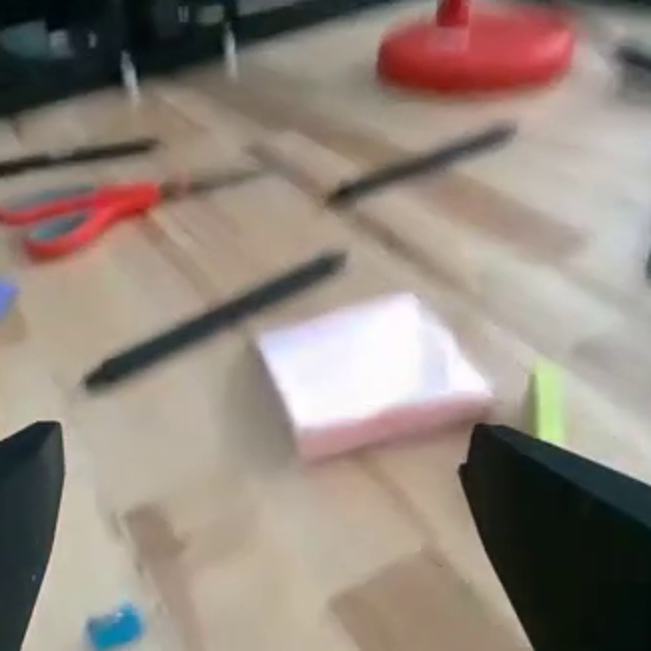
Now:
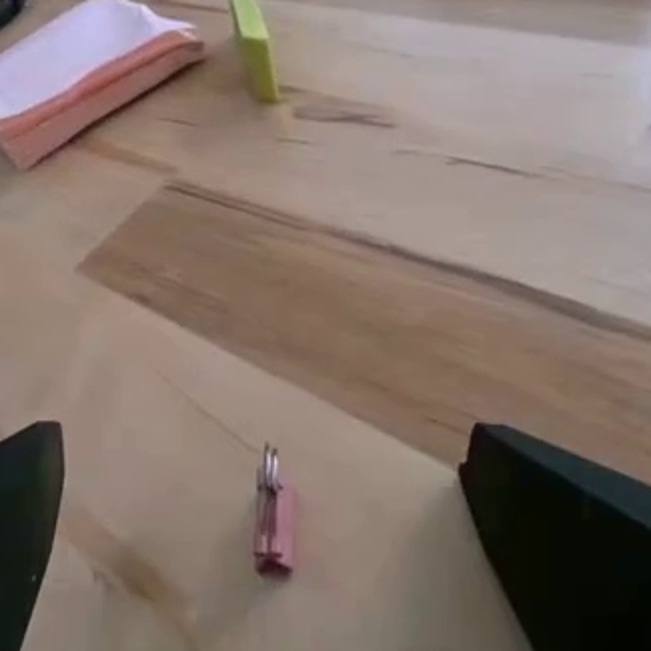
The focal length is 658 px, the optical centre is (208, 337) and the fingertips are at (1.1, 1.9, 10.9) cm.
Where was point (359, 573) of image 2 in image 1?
out of view
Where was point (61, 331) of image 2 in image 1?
out of view
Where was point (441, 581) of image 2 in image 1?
out of view
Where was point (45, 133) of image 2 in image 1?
[334, 442]
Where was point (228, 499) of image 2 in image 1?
out of view
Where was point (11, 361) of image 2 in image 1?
out of view
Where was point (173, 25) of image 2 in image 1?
[471, 378]
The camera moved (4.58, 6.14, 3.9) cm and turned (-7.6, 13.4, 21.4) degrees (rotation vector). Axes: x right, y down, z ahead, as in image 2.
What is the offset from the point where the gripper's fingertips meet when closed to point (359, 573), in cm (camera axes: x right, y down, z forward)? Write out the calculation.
Same point in image 1: out of view, so can't triangulate
Estimated depth ≈ 11.1 cm
Right of the camera = (x - centre x) * depth / focal length = (359 - 208) * 11.1 / 658 = 2.5 cm
Down from the camera = (y - centre y) * depth / focal length = (573 - 337) * 11.1 / 658 = 4.0 cm
From the fingertips = (right, down, depth) - fingertips = (2.5, 4.0, 11.1) - (1.1, 1.9, 10.9) = (1.4, 2.1, 0.2) cm
Between the fingers? no
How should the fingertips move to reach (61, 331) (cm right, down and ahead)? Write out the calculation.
Same point in image 1: out of view, so can't triangulate
Estimated depth ≈ 16.1 cm
Right of the camera = (x - centre x) * depth / focal length = (61 - 208) * 16.1 / 658 = -3.6 cm
Down from the camera = (y - centre y) * depth / focal length = (331 - 337) * 16.1 / 658 = -0.1 cm
From the fingertips = (right, down, depth) - fingertips = (-3.6, -0.1, 16.1) - (1.1, 1.9, 10.9) = (-4.7, -2.0, 5.2) cm
Between the fingers? no
